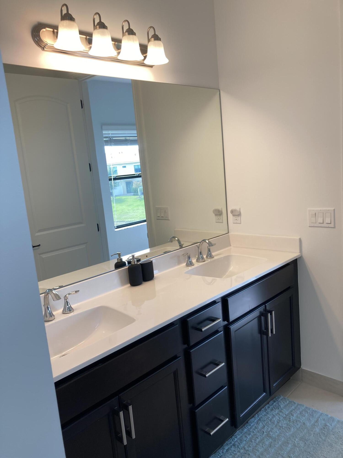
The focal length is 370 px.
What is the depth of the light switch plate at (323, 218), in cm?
224.9
